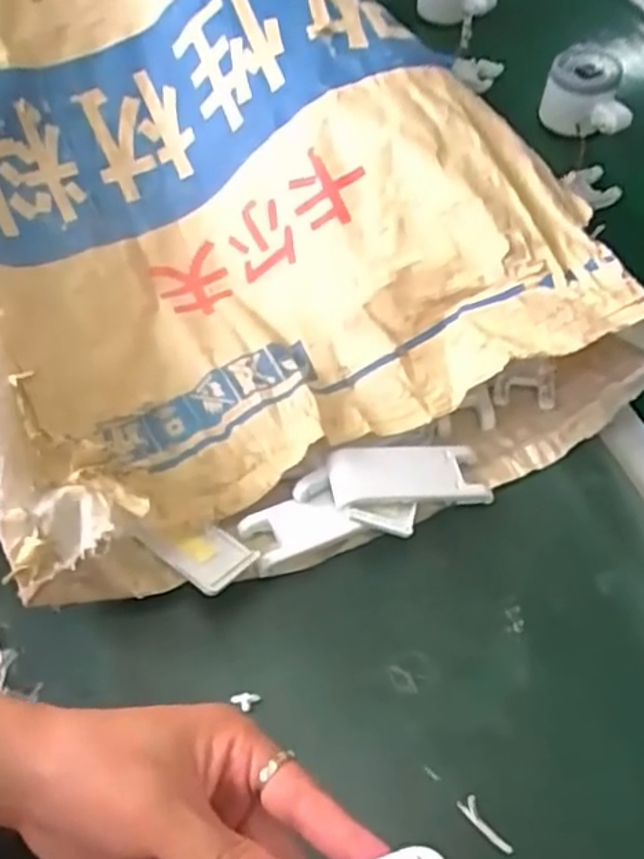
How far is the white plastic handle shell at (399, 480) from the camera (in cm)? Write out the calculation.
Endpoints: (331, 493), (489, 488)
Actual span ~ 9.7 cm
Apparent span = sqrt((489 - 331)**2 + (493 - 488)**2) = 158 px
Focal length ~ 770 px
Depth = focal length * actual span / apparent span = 770 * 9.7 / 158 = 47.3 cm
